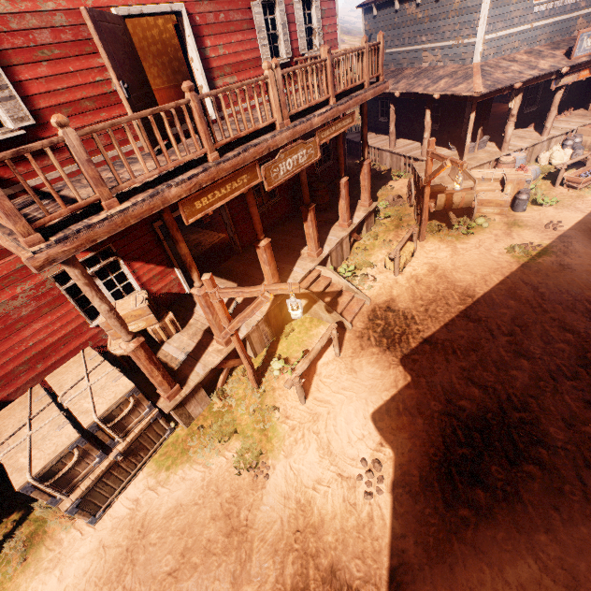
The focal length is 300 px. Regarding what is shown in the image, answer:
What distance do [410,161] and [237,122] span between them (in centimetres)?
1242

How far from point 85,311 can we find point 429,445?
8.11 meters

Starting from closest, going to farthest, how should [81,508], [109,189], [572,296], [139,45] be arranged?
[109,189]
[81,508]
[572,296]
[139,45]

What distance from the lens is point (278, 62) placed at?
566cm

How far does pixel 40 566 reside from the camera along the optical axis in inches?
206

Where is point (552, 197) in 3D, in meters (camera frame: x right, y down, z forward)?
(9.83, -3.74, 11.46)

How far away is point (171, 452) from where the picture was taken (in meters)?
6.42

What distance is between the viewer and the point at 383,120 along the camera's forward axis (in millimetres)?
18302

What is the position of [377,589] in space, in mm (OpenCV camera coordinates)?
(1178, 4233, 4302)

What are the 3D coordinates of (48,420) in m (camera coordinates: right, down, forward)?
(-4.41, 2.23, 5.33)

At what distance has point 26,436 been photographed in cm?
515

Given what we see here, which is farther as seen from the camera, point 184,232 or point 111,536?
point 184,232

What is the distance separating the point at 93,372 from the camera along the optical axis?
240 inches

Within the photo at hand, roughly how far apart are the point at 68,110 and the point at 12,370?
5.40 metres

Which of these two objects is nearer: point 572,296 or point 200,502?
point 200,502

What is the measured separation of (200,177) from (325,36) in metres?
10.2

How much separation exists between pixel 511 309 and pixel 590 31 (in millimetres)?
12221

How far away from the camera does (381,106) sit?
18.2 metres

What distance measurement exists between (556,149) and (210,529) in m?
18.7

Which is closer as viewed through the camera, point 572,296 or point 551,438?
point 551,438

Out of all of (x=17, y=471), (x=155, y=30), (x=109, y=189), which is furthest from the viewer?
(x=155, y=30)

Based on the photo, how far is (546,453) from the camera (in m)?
5.21

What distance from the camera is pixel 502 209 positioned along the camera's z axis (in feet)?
36.2
